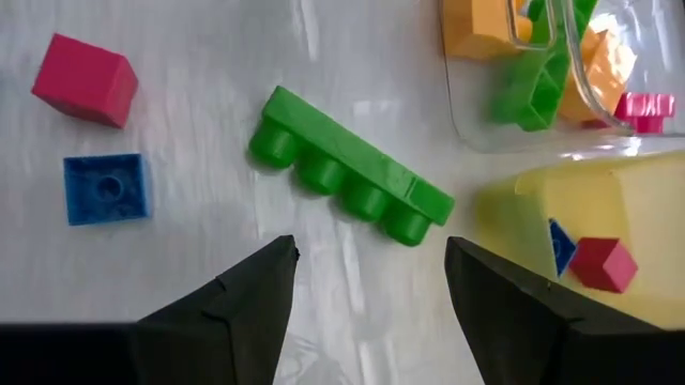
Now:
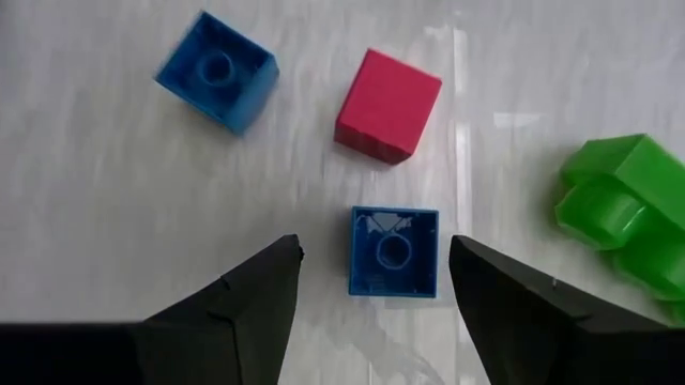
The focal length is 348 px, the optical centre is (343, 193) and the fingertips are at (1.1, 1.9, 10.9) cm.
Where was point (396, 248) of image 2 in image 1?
[110, 185]
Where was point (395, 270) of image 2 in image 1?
[111, 201]
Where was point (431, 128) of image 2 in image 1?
[148, 96]
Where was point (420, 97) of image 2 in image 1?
[104, 69]
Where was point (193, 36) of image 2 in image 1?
out of view
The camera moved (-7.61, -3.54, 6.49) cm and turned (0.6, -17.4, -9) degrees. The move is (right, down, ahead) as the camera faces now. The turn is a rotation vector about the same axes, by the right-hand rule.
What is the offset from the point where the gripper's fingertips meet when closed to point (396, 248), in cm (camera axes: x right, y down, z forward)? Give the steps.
Same point in image 1: (110, 185)
Lens distortion: small
Corrected for the turn = (110, 185) rotated by (-0.6, 17.4, 9) degrees = (243, 166)
Shift in x = 243 - 396 = -153 px
Pixels from centre = 243 - 343 = -100 px
Depth = (focal length * move right - pixels from centre * move ahead) / shift = (348 * (-7.61) - (-100) * 6.49) / (-153) = (-2648.28 - (-649)) / (-153) = -1999.28 / (-153) = 13.1 cm
Right of the camera = (x - centre x) * depth / focal length = (396 - 343) * 13.1 / 348 = 2.0 cm
Down from the camera = (y - centre y) * depth / focal length = (248 - 193) * 13.1 / 348 = 2.1 cm
From the fingertips = (right, down, depth) - fingertips = (2.0, 2.1, 13.1) - (1.1, 1.9, 10.9) = (0.9, 0.2, 2.2) cm
Would the fingertips close on that exact spot? no
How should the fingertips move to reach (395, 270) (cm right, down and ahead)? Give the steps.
Same point in image 1: (111, 201)
Lens distortion: small
Corrected for the turn = (111, 201) rotated by (-0.6, 17.4, 9) degrees = (242, 179)
Shift in x = 242 - 395 = -153 px
Pixels from centre = 242 - 343 = -101 px
Depth = (focal length * move right - pixels from centre * move ahead) / shift = (348 * (-7.61) - (-101) * 6.49) / (-153) = (-2648.28 - (-655.49)) / (-153) = -1992.79 / (-153) = 13.0 cm
Right of the camera = (x - centre x) * depth / focal length = (395 - 343) * 13.0 / 348 = 1.9 cm
Down from the camera = (y - centre y) * depth / focal length = (270 - 193) * 13.0 / 348 = 2.9 cm
From the fingertips = (right, down, depth) - fingertips = (1.9, 2.9, 13.0) - (1.1, 1.9, 10.9) = (0.8, 1.0, 2.1) cm
Would the fingertips close on that exact spot? no
